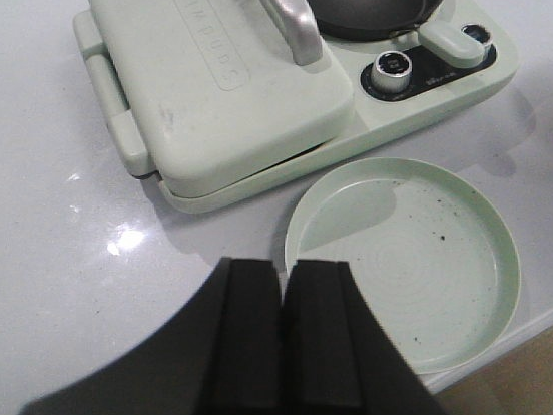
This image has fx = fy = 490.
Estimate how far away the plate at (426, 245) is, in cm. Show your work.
Physical span ≈ 18.3 cm
Edge pixels: (319, 180), (505, 328)
Span in pixels = √((505 - 319)² + (328 - 180)²) = 238 px
Depth = focal length × physical span / span in pixels = 490 × 18.3 / 238 = 37.7 cm
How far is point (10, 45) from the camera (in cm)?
56.1
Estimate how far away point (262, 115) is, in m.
0.37
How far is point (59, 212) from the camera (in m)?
0.44
